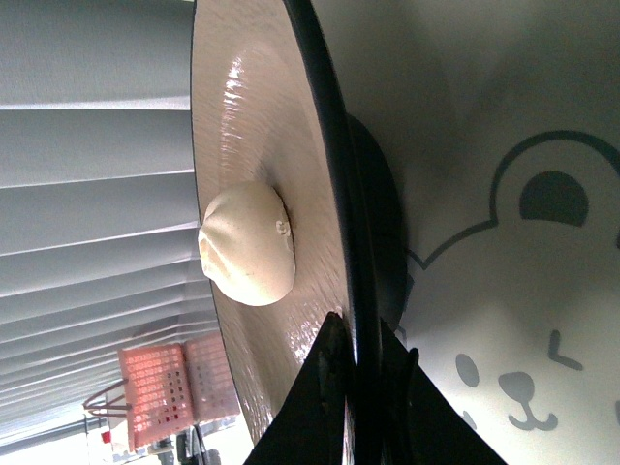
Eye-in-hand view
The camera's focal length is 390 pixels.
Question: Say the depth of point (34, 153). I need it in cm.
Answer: 36.1 centimetres

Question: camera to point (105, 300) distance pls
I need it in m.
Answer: 0.761 metres

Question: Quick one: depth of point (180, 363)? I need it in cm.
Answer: 107.9 centimetres

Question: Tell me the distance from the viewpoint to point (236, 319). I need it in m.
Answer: 0.251 metres

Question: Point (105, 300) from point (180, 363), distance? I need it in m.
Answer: 0.394 metres

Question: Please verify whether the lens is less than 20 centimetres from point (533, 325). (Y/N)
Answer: Y

